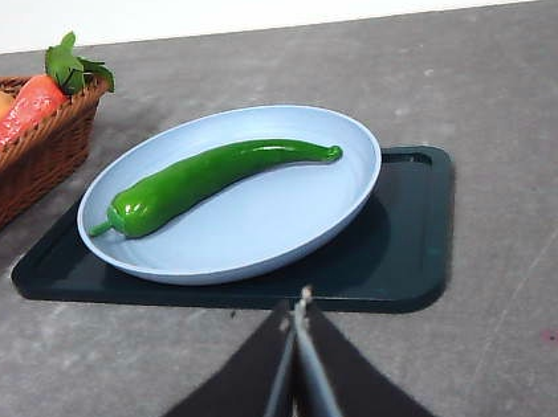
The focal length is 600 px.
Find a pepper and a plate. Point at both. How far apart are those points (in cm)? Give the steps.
Pepper: at (171, 191), depth ≈ 39.1 cm
Plate: at (280, 213), depth ≈ 38.7 cm
Offset across the image ≈ 7.3 cm
Depth offset = 39.1 - 38.7 = 0.4 cm
Straight-line distance = √(offset across the image² + depth offset²) = √(7.3² + 0.4²) = 7.3 cm
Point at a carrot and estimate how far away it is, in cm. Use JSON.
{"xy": [44, 92], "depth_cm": 47.4}
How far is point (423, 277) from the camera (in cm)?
31.2
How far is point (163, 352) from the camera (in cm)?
30.6
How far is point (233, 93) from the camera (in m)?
0.60
